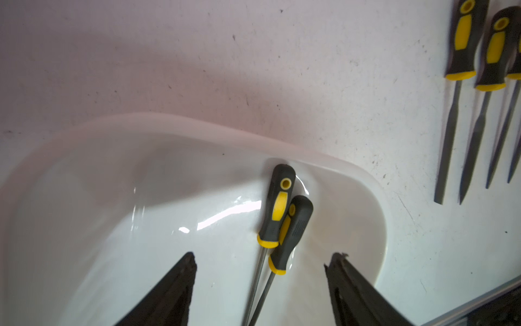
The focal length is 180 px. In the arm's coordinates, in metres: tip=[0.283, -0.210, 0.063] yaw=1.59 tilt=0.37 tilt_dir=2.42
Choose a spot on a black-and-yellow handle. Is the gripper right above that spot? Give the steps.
Black-and-yellow handle: at (301, 206)
Spot straight below the gripper: (245, 215)
Gap right in the picture ≈ 0.039 m
Gap up in the picture ≈ 0.011 m
Picture right, in the arm's axes = (cos(yaw), sin(yaw)) = (cos(1.59), sin(1.59)) = (-0.019, 1.000)
Picture up, in the arm's axes = (-sin(yaw), cos(yaw)) = (-1.000, -0.019)
Move = gap right × picture right + gap up × picture up = 0.039 × (-0.019, 1.000) + 0.011 × (-1.000, -0.019) = (-0.012, 0.039) m
Target = tip + move = (0.283, -0.210) + (-0.012, 0.039) = (0.271, -0.171) m
Length of the move = √((-0.012)² + 0.039²) = 0.041 m
Lined up (within 0.02 m)? 0.041 ≥ 0.02, so no
